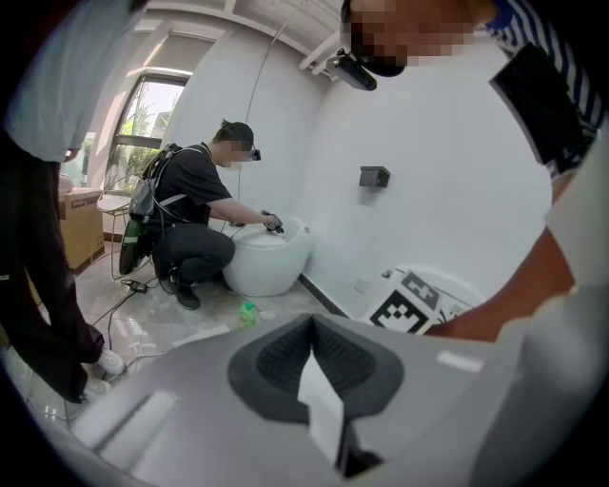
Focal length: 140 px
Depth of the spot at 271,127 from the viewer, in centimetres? Depth: 134.5 centimetres.
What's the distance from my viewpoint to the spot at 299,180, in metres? It's roughly 1.698 metres from the lens.
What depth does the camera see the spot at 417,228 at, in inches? Depth: 27.4 inches.
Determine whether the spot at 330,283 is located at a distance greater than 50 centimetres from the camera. yes
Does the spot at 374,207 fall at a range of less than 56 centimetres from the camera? no
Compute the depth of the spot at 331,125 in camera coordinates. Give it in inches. About 51.8 inches.
